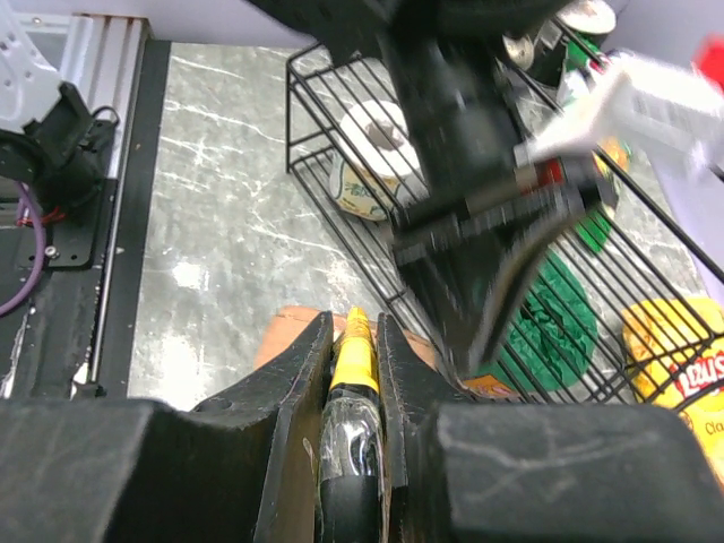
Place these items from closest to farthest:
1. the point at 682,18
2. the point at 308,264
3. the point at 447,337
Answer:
the point at 447,337 < the point at 308,264 < the point at 682,18

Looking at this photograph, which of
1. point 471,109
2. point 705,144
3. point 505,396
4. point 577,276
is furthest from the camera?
point 577,276

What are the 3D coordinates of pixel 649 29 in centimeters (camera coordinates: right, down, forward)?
(41.4, -35.4, 65.2)

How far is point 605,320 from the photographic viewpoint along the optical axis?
1.783 ft

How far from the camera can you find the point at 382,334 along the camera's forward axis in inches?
4.73

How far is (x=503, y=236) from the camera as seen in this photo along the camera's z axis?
0.207 metres

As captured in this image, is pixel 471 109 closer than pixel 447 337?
Yes

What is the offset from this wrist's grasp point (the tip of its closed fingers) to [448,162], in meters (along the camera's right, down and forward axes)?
(0.044, -0.071, 0.069)

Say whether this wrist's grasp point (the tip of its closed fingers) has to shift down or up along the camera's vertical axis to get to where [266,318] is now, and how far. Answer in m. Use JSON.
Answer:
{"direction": "down", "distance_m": 0.035}

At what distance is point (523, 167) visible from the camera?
0.192 meters

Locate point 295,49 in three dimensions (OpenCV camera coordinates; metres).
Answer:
(-0.113, -0.333, 0.670)

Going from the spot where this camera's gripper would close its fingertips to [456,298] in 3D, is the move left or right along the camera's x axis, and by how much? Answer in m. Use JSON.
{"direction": "right", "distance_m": 0.051}

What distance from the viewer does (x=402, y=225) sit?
9.40 inches

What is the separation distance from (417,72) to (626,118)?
0.102 meters

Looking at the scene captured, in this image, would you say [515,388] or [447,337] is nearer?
[447,337]

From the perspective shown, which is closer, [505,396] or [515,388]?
[515,388]

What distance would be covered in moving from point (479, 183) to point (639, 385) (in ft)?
1.380

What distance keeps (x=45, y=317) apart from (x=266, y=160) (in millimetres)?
298

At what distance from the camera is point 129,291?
47.3cm

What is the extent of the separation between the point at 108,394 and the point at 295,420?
17.23 inches

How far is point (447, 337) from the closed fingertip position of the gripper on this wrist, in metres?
0.112

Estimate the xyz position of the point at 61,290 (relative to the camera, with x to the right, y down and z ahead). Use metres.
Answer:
(-0.321, 0.022, 0.458)

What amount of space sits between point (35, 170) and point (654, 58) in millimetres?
798

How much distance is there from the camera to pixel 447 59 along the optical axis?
21.6cm

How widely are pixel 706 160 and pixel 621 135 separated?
0.030 m

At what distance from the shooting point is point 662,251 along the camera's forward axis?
23.74 inches

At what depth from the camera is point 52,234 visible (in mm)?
474
